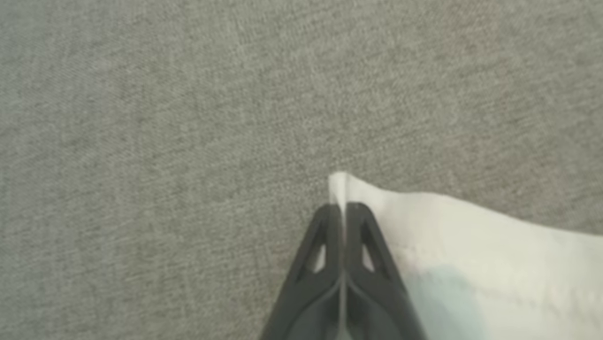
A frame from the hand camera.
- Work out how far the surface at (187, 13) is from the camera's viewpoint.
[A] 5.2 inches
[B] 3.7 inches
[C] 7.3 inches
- [A] 5.2 inches
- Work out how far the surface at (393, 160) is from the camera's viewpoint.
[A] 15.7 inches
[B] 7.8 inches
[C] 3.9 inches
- [C] 3.9 inches
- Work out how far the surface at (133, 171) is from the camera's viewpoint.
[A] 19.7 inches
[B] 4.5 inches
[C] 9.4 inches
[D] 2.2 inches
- [B] 4.5 inches
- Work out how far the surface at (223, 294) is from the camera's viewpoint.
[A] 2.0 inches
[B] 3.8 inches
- [B] 3.8 inches
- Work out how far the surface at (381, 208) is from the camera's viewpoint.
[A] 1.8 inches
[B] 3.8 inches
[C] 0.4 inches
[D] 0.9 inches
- [B] 3.8 inches
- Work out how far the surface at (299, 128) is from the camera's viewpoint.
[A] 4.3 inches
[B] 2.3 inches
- [A] 4.3 inches
